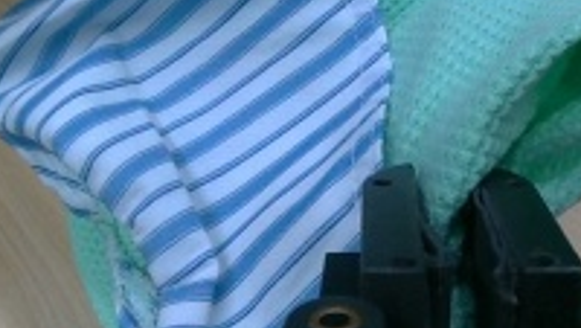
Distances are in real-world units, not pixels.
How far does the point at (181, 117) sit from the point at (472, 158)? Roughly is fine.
Roughly 7cm
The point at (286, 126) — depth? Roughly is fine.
Roughly 13cm
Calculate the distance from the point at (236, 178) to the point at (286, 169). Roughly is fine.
Roughly 1cm
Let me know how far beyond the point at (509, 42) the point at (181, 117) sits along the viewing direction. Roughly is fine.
Roughly 5cm
